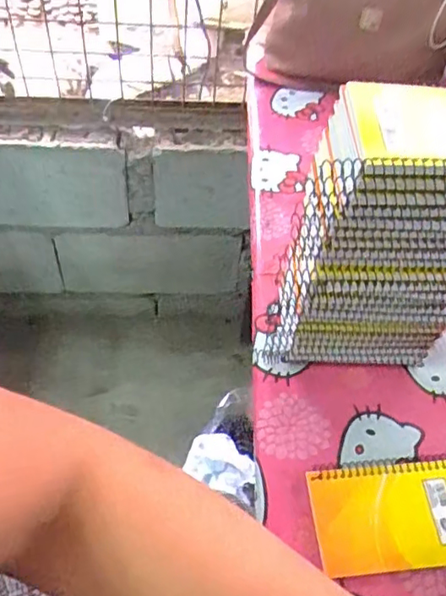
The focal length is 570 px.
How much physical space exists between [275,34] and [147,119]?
32.8cm

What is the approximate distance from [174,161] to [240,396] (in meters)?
0.46

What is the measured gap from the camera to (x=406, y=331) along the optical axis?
1.638 ft

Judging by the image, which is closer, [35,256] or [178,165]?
[178,165]

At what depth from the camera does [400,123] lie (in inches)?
15.47

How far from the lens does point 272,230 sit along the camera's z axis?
649mm

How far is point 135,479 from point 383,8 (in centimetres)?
69.8

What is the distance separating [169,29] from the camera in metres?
1.02

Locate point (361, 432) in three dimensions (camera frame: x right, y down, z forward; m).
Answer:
(0.123, 0.120, 0.511)

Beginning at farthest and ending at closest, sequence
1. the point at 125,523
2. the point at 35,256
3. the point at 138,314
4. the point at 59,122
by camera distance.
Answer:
the point at 138,314, the point at 35,256, the point at 59,122, the point at 125,523

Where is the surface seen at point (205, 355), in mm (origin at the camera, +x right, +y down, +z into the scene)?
(-41, 137, 1364)

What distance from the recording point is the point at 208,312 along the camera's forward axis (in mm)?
1379

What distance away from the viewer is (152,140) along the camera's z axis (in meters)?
1.07

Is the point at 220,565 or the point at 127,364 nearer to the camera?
the point at 220,565

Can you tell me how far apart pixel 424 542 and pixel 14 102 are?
95.8 centimetres

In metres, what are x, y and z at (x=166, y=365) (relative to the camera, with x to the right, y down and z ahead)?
(-0.133, 0.161, 1.361)

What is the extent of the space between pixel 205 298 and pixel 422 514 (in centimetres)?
94.3

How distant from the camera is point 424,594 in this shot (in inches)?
17.15

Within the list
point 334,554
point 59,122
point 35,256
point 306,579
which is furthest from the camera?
point 35,256

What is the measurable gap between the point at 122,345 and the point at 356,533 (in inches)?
38.11

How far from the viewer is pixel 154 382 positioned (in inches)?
53.49

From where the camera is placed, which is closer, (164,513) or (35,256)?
(164,513)

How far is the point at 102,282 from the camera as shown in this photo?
130.9 centimetres
